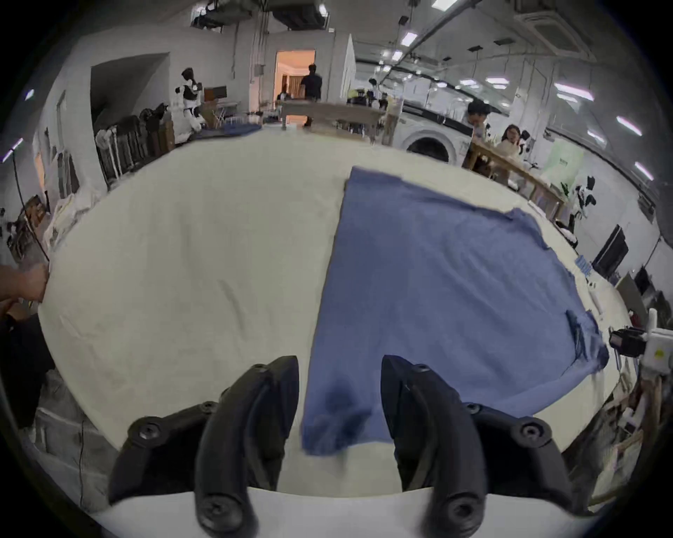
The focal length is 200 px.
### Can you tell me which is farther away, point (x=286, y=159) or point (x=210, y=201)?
Point (x=286, y=159)

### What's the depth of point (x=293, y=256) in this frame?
224mm

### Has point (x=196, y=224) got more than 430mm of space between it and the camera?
Nope

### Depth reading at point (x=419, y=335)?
176mm

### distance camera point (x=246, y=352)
149mm

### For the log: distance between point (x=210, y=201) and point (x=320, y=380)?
319mm

